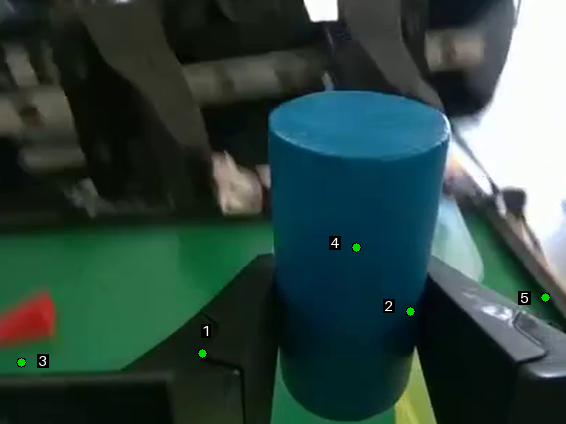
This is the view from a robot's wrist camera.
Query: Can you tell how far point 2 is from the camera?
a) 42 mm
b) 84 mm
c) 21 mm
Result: b)
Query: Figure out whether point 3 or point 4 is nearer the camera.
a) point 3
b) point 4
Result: b)
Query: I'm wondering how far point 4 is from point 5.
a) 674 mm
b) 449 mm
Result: b)
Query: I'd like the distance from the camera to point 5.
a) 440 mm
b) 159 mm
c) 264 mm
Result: a)
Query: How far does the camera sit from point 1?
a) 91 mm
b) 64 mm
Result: b)
